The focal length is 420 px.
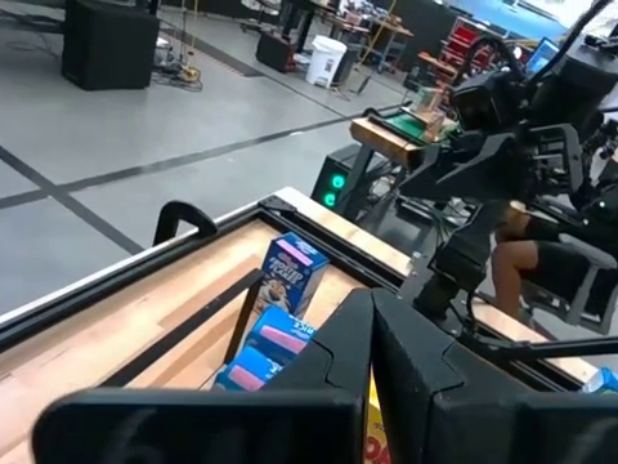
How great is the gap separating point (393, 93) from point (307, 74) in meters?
1.277

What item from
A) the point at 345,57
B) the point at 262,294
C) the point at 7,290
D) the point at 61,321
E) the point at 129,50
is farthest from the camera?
the point at 345,57

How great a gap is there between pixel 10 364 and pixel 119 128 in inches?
107.76

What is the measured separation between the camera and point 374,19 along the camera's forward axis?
5.055 metres

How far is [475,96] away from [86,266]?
1758mm

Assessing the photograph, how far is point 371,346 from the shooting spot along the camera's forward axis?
7.5cm

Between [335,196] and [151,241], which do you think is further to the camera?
[335,196]

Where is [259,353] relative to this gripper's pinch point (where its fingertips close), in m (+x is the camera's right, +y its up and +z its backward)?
(-0.055, -0.075, -0.219)

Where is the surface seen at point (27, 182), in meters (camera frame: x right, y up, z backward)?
(-1.346, 0.237, -2.080)

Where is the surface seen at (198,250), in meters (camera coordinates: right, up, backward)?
(-0.174, -0.030, -0.680)

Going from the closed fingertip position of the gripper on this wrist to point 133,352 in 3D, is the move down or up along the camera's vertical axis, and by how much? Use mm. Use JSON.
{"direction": "down", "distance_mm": 118}

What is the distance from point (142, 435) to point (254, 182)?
288.1cm

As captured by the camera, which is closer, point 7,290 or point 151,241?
point 7,290

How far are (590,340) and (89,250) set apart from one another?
1835 mm

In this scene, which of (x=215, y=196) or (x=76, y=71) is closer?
(x=215, y=196)

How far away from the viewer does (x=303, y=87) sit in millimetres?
5361

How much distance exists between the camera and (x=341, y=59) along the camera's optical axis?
17.517 feet

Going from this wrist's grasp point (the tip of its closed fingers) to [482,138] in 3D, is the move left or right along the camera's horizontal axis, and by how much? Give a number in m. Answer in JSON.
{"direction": "right", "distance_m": 0.151}

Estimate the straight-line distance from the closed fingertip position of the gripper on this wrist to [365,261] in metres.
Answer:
0.699

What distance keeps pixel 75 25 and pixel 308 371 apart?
3.599 meters

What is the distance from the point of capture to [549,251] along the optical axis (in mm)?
1823

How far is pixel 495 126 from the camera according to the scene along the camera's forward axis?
0.390 m

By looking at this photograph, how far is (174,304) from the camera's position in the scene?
0.570 m

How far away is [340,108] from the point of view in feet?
16.746

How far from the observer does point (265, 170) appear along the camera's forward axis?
308.6 cm

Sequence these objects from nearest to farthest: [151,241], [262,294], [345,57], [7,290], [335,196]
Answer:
[262,294], [7,290], [151,241], [335,196], [345,57]

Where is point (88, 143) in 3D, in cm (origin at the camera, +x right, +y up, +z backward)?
(-130.6, 52.3, -255.8)
